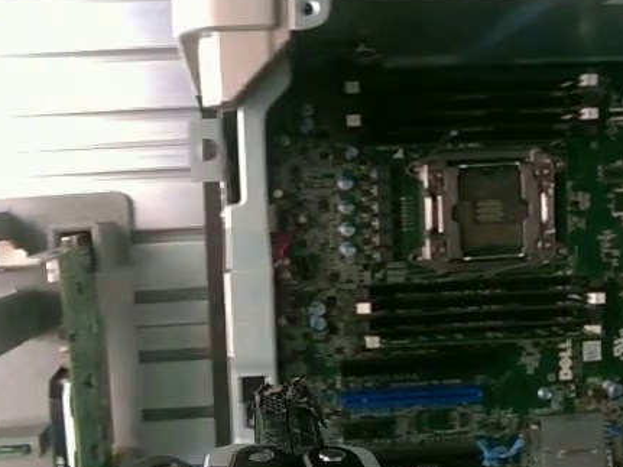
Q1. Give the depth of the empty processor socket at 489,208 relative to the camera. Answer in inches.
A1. 15.0 inches.

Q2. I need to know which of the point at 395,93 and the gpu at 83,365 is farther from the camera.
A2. The point at 395,93.

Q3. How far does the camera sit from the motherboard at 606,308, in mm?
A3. 395 millimetres.

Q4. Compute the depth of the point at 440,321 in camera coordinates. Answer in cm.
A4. 37.6 centimetres.

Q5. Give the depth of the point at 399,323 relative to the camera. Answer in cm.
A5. 37.2 centimetres.

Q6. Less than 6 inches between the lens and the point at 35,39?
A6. No.

